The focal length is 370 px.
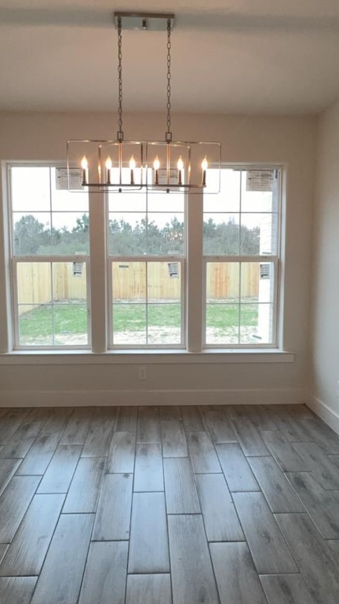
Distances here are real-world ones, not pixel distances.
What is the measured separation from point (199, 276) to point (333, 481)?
189cm

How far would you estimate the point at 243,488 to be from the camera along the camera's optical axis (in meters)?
2.33

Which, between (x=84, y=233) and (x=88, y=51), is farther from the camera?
(x=84, y=233)

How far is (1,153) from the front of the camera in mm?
3219

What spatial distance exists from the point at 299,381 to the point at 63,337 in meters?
2.29

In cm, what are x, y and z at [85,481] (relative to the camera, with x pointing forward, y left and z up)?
(238, 54, -114)

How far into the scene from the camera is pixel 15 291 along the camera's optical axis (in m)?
3.48

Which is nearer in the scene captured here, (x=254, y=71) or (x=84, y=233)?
(x=254, y=71)

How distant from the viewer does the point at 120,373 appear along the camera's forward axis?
3496 mm

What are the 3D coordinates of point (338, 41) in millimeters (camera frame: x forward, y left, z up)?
(2141, -984, 1524)

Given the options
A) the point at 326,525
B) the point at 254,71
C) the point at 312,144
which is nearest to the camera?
the point at 326,525

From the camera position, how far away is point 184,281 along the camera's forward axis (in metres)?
3.51

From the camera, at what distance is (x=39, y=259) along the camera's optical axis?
346 cm

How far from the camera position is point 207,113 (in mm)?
3237

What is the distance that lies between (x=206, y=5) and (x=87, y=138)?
1660mm

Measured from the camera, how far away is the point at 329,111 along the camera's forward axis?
3.12 m

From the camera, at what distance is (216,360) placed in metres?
3.52

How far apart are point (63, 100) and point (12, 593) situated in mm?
3185

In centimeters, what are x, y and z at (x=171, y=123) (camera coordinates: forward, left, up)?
(320, -1, 157)

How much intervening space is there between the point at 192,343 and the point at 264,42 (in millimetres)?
2374

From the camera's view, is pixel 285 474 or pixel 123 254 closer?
pixel 285 474

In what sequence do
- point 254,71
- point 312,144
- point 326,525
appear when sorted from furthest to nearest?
1. point 312,144
2. point 254,71
3. point 326,525

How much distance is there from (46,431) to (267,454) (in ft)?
5.70
